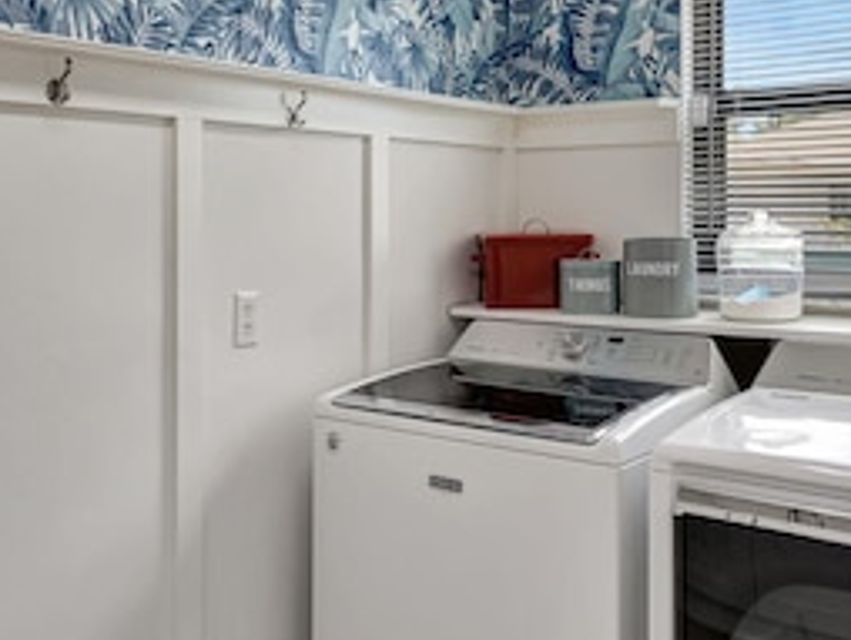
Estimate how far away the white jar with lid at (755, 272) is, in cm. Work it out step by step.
Endpoints: (760, 210), (760, 322)
True size ~ 26.3 cm
Size in the image = 322 - 210 = 112 px
Focal length ~ 1010 px
Distance from the camera = focal length * true size / size in the image = 1010 * 26.3 / 112 = 237.2 cm
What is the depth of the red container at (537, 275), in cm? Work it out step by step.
Endpoints: (474, 256), (596, 253)
True size ~ 33.2 cm
Size in the image = sqrt((596 - 474)**2 + (256 - 253)**2) = 122 px
Distance from the camera = focal length * true size / size in the image = 1010 * 33.2 / 122 = 274.9 cm
